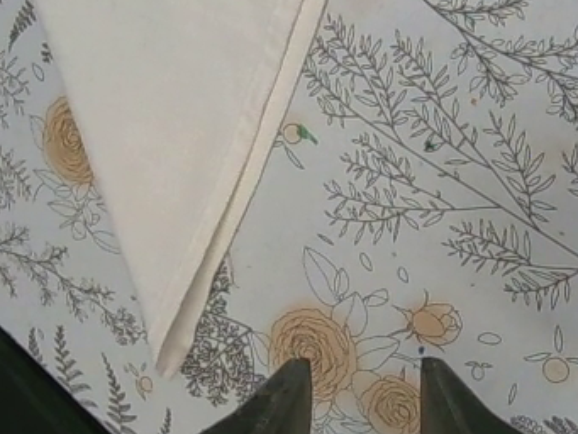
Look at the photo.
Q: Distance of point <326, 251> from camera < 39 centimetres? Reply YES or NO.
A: YES
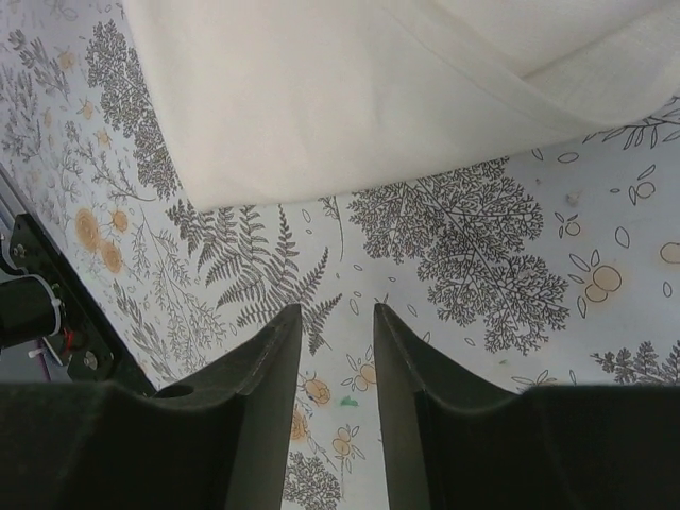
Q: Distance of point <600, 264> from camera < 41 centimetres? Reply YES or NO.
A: YES
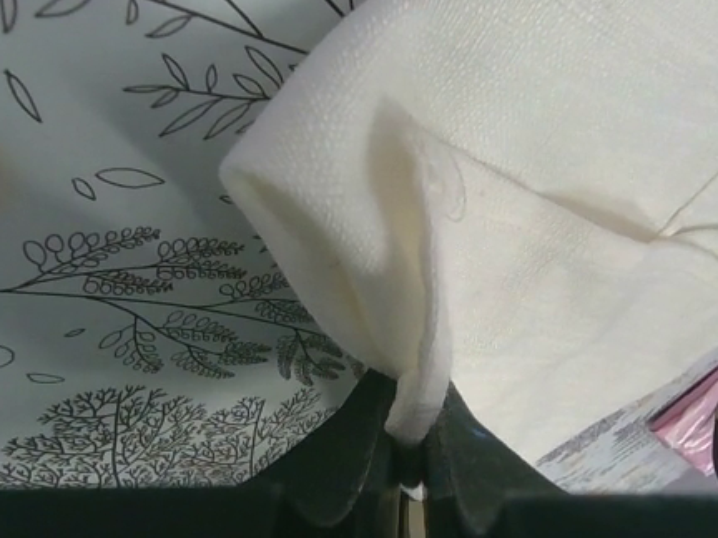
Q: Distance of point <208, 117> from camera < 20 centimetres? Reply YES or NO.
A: YES
